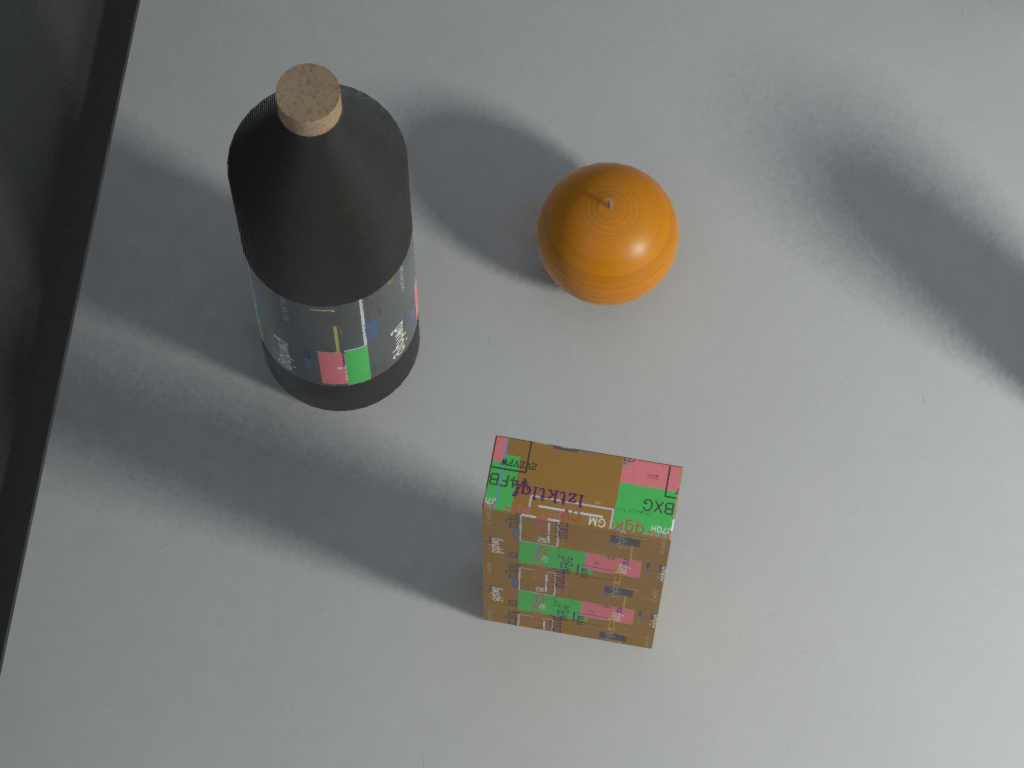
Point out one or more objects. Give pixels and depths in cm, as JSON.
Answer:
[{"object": "bottle", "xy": [327, 239], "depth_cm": 143.6}]

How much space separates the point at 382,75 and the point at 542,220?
0.508ft

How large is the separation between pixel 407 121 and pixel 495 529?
1.132ft

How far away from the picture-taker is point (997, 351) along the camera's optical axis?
1.670 meters

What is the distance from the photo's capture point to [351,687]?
5.254ft

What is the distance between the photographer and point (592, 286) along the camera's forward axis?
5.351ft

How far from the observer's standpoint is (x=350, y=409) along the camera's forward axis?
1.655 m

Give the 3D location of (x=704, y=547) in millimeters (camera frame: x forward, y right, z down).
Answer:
(1629, 105, 89)

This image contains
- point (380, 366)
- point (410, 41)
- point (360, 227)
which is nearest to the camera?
point (360, 227)

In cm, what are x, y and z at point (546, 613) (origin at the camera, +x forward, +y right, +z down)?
(158.1, 1.8, 12.1)

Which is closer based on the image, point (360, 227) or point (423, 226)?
point (360, 227)

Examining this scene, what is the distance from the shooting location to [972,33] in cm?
173.9

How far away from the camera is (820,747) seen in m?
1.591

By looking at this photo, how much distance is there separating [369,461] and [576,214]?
0.178 metres

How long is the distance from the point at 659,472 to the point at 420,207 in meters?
0.322

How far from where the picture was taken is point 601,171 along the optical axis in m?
1.635

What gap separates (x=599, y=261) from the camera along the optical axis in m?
1.620

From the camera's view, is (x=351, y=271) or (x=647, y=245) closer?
(x=351, y=271)
